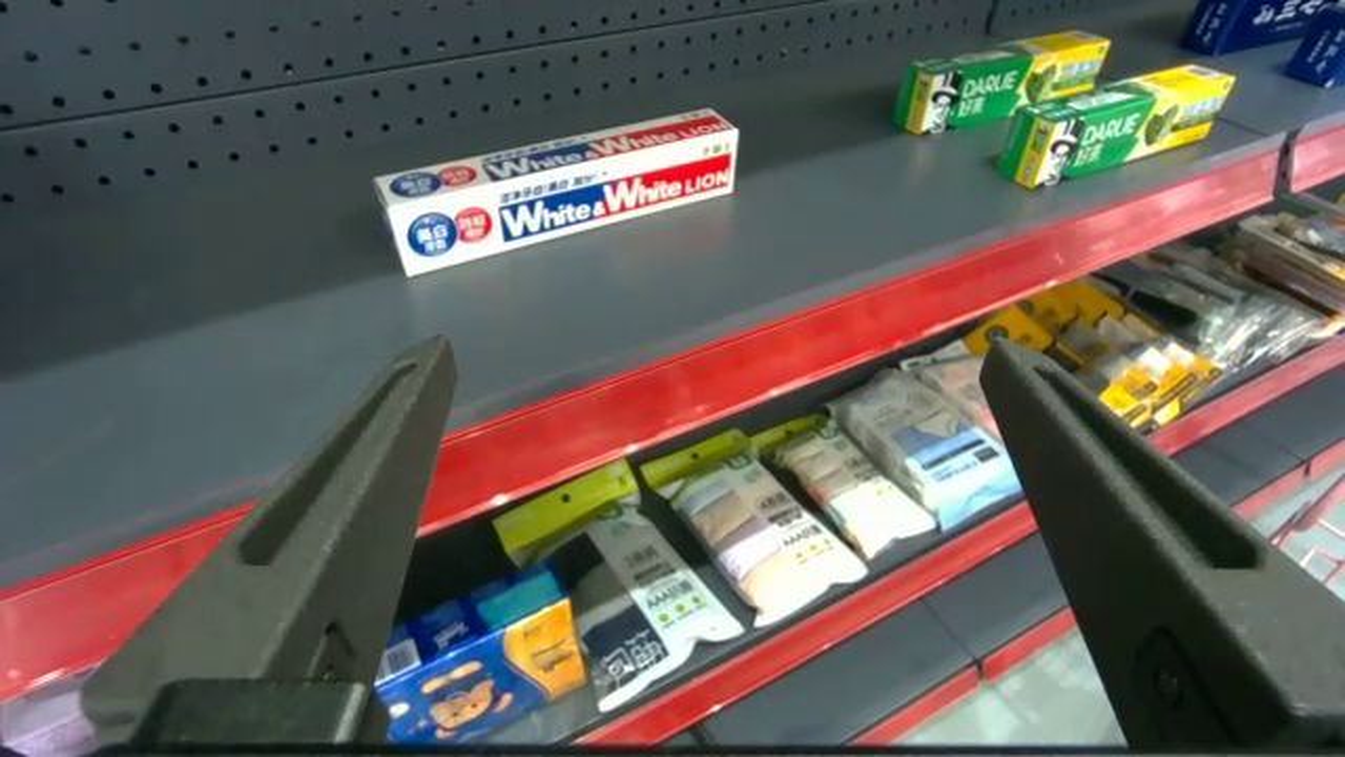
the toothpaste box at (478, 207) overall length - 8.5 inches
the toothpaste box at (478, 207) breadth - 2.1 inches
